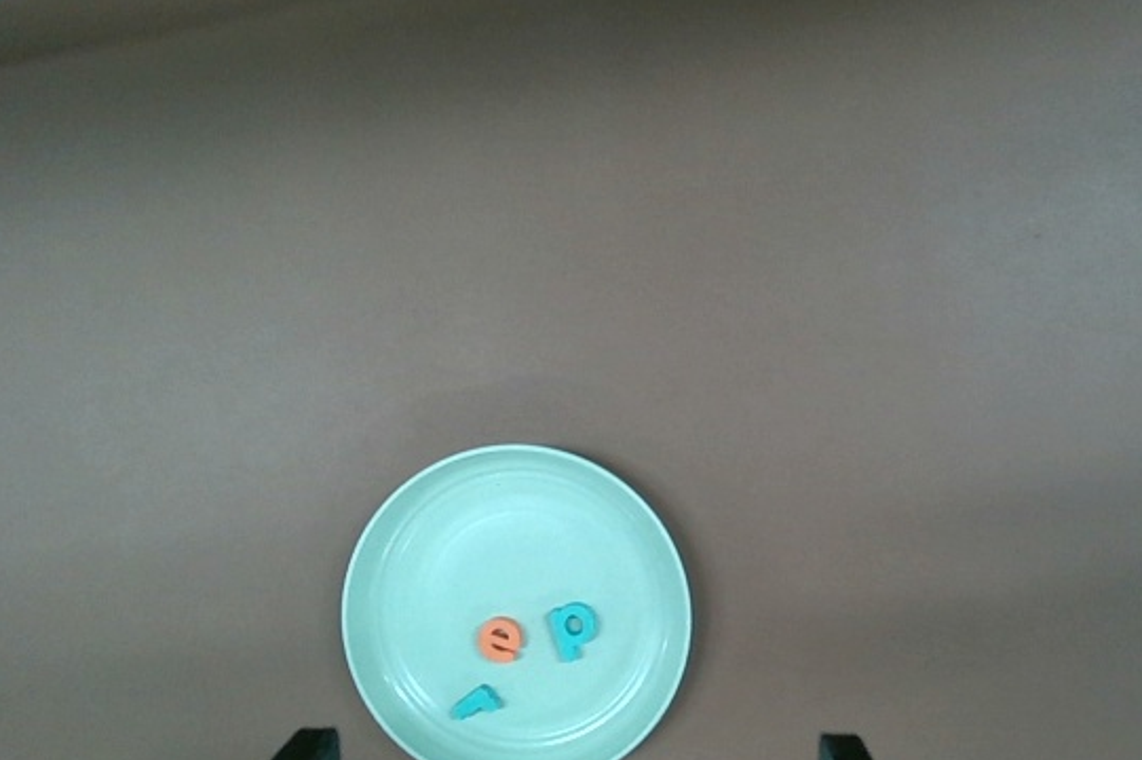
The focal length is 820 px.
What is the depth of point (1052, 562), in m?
0.476
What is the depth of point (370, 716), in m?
0.494
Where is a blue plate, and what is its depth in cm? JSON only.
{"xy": [530, 535], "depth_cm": 47.9}
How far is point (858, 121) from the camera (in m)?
0.468
